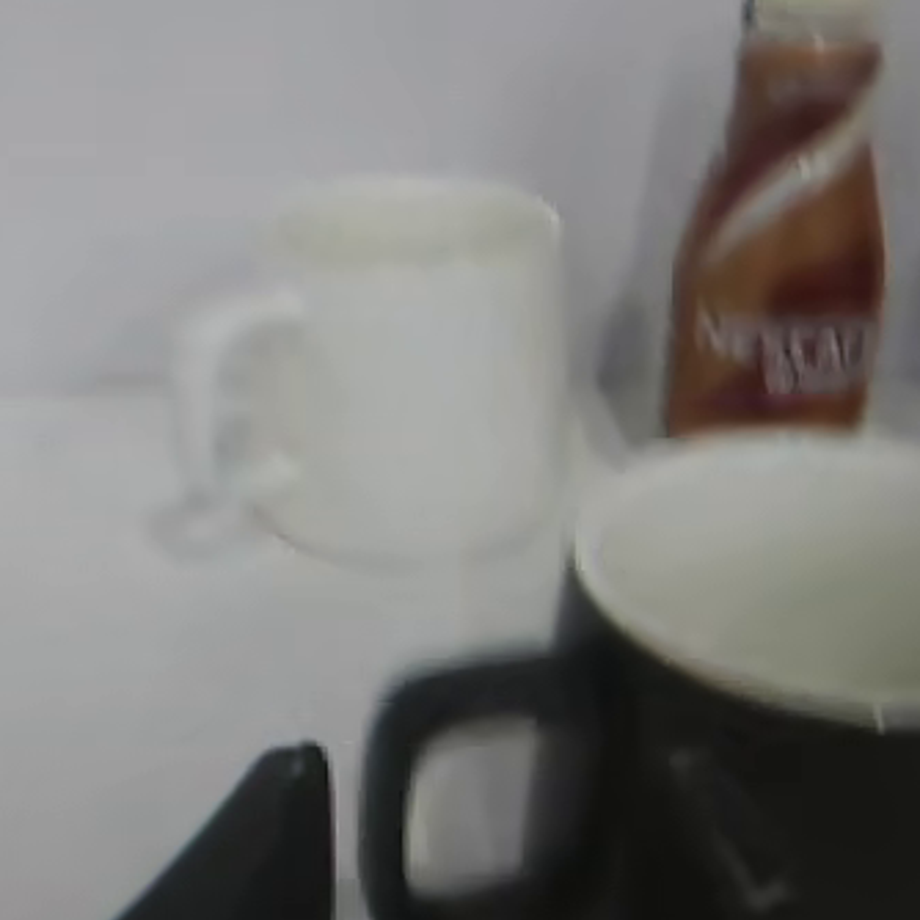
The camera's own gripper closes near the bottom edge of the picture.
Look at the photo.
Which side of the fingers is the handle located at (389, 816) on, and how far over?
12 millimeters left.
fingertips to the handle located at (389, 816), forward component along the gripper's axis only?
74 millimeters.
